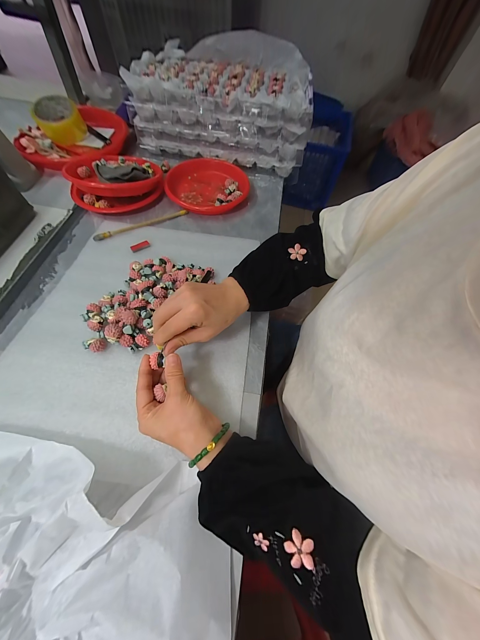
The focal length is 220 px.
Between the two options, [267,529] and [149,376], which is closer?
[267,529]

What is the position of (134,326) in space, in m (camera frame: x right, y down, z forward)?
(-0.150, 0.009, 0.318)

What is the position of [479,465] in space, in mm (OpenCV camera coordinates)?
(128, 78, 120)

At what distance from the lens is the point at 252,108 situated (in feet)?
1.50

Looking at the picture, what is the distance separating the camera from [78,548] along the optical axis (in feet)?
0.65

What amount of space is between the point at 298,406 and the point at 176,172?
54.1 centimetres

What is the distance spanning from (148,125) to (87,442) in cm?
63.7

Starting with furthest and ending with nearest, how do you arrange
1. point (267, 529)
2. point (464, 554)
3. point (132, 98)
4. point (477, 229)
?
1. point (132, 98)
2. point (267, 529)
3. point (477, 229)
4. point (464, 554)

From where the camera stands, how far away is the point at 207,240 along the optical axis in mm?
436

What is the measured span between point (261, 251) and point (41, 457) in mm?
363

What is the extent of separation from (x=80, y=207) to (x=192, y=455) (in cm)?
50.7

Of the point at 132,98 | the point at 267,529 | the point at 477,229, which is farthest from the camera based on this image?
the point at 132,98

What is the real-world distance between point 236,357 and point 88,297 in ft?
0.84

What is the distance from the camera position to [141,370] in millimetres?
258

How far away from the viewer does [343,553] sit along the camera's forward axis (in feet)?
0.62

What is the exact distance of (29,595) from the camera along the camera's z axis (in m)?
0.20

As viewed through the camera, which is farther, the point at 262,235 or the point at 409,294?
the point at 262,235

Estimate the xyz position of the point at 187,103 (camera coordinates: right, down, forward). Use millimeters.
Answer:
(-108, -448, 465)

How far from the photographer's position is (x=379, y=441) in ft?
0.55

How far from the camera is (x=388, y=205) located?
9.48 inches

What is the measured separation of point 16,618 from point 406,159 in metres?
2.31

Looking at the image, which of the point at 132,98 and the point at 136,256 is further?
the point at 132,98

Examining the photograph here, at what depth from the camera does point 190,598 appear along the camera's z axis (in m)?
0.19
